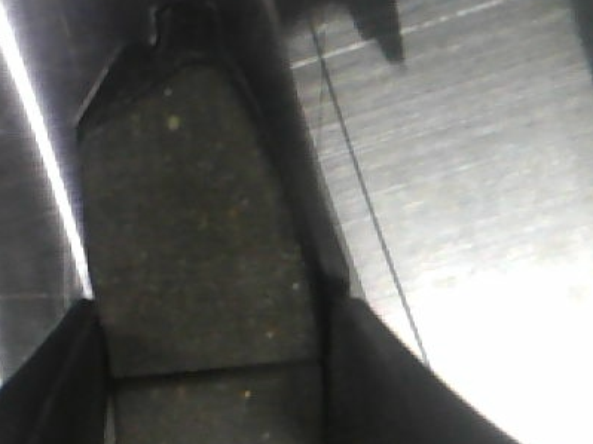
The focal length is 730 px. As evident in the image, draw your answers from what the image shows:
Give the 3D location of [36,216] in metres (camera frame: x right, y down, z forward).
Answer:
(-0.051, -0.001, 0.140)

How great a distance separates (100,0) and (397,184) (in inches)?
2.57

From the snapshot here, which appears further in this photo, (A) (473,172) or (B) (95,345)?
(A) (473,172)

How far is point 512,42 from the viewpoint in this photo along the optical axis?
136 mm

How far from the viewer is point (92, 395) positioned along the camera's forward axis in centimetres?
10.2

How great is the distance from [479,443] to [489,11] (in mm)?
82

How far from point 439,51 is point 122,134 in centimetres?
6.1

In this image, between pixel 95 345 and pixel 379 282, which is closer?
pixel 95 345

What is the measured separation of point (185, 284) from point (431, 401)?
0.04 metres

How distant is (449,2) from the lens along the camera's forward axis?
131 millimetres

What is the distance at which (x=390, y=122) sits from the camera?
0.14m

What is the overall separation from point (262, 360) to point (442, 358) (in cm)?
6.3

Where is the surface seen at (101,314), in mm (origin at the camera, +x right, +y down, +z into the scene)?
(-29, 14, 107)

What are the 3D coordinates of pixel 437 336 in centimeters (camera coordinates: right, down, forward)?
(2.9, 2.4, 15.9)

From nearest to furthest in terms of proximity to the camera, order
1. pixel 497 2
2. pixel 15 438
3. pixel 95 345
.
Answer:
pixel 15 438
pixel 95 345
pixel 497 2

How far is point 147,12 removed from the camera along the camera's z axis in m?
0.12

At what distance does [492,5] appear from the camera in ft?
0.43

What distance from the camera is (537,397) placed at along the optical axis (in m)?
0.17

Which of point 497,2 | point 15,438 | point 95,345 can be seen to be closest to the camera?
point 15,438

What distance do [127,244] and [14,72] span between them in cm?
4.5

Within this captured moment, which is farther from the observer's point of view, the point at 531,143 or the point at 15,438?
the point at 531,143

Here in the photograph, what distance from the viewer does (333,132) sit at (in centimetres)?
13.8

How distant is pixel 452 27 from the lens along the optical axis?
0.436ft
